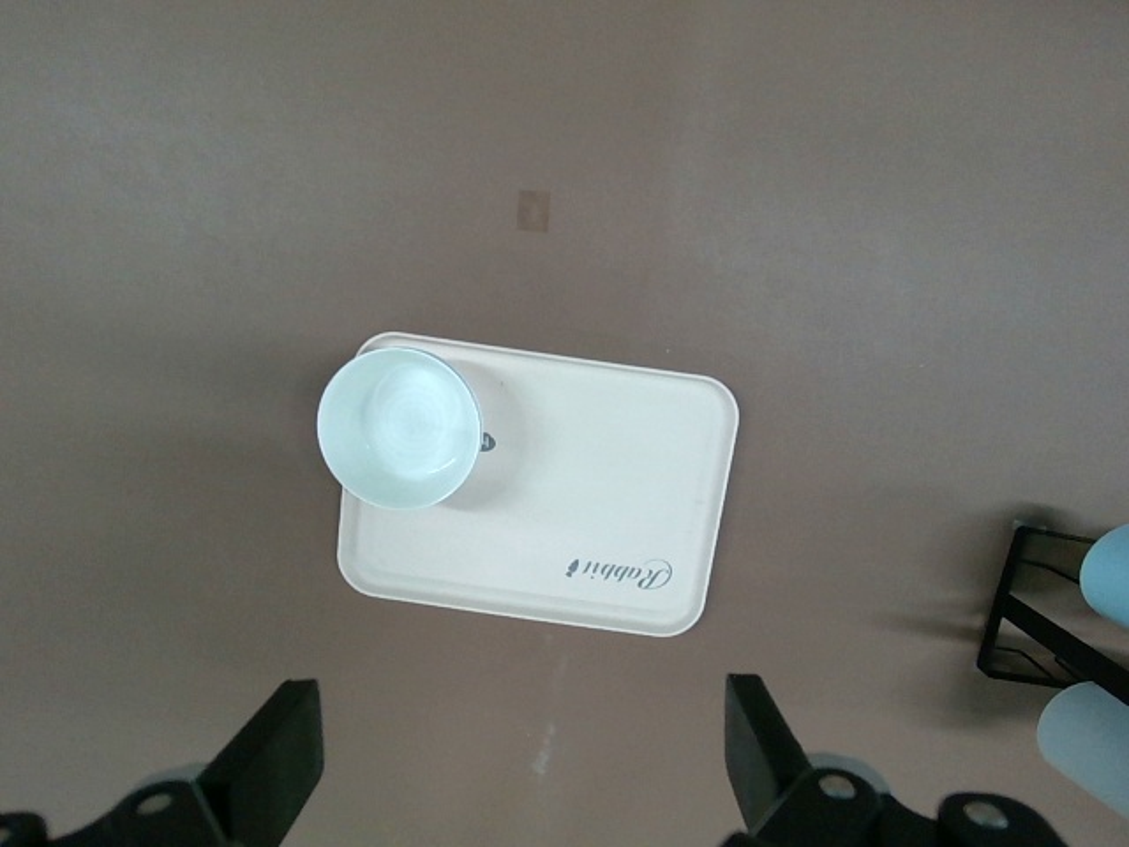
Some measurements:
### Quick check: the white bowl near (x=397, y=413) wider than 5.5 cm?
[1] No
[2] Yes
[2] Yes

